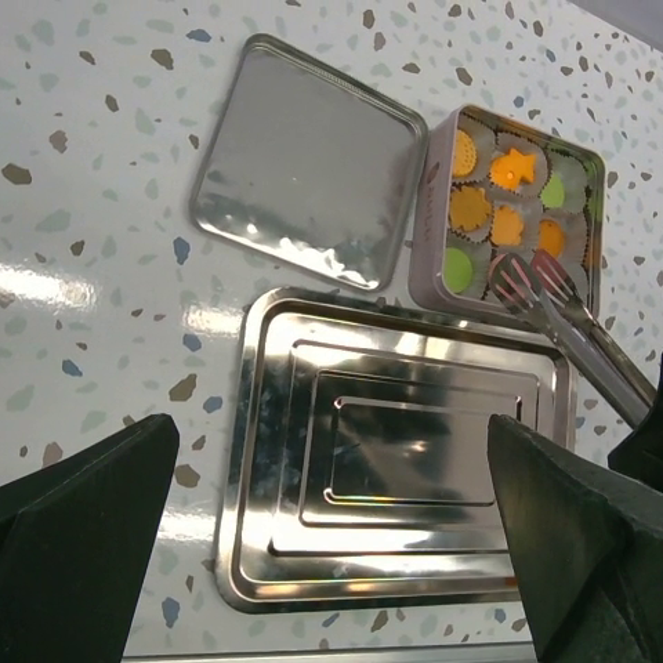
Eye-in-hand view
**Question:** If you stood where the camera is, facing the same way, which way, right or left, would you turn your head to look straight at the orange cookie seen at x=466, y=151?
**Answer:** right

**Question:** Would tapping the orange cookie from the right move it closer to the middle of the image?
**Answer:** yes

